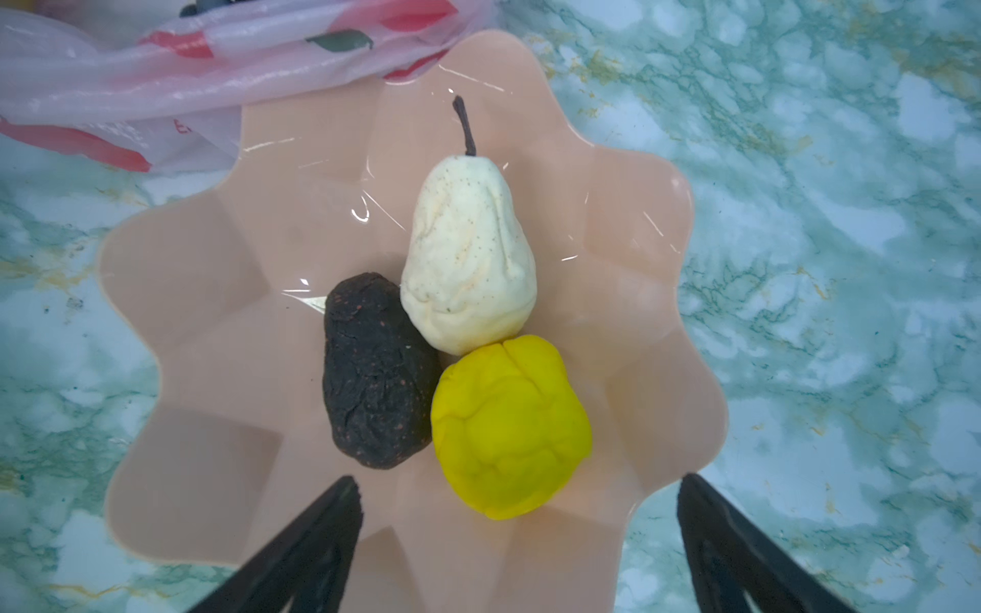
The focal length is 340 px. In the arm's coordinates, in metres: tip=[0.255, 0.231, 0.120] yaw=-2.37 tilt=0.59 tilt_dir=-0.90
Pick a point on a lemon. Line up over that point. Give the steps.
Lemon: pixel (509, 424)
Going straight down, the gripper lands at: (505, 457)
Offset right in the picture: about 0.001 m
Offset up in the picture: about 0.011 m
Picture right, in the arm's axes = (cos(yaw), sin(yaw)) = (cos(-2.37), sin(-2.37)) = (-0.717, -0.697)
Picture up, in the arm's axes = (-sin(yaw), cos(yaw)) = (0.697, -0.717)
Move = offset right * picture right + offset up * picture up = 0.001 * (-0.717, -0.697) + 0.011 * (0.697, -0.717) = (0.007, -0.009) m
Target = tip + move = (0.255, 0.231) + (0.007, -0.009) = (0.262, 0.222) m
Length of the move = sqrt(0.007^2 + (-0.009)^2) = 0.011 m
Lined up before the move (within 0.02 m)? 0.011 < 0.02, so yes
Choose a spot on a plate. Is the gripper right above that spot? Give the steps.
Plate: pixel (174, 317)
Going straight down, the gripper lands at: (505, 457)
Offset right in the picture: about -0.141 m
Offset up in the picture: about 0.048 m
Picture right, in the arm's axes = (cos(yaw), sin(yaw)) = (cos(-2.37), sin(-2.37)) = (-0.717, -0.697)
Picture up, in the arm's axes = (-sin(yaw), cos(yaw)) = (0.697, -0.717)
Move = offset right * picture right + offset up * picture up = -0.141 * (-0.717, -0.697) + 0.048 * (0.697, -0.717) = (0.135, 0.064) m
Target = tip + move = (0.255, 0.231) + (0.135, 0.064) = (0.390, 0.295) m
Length of the move = sqrt(0.135^2 + 0.064^2) = 0.149 m
Lined up (within 0.02 m)? 0.149 >= 0.02, so no
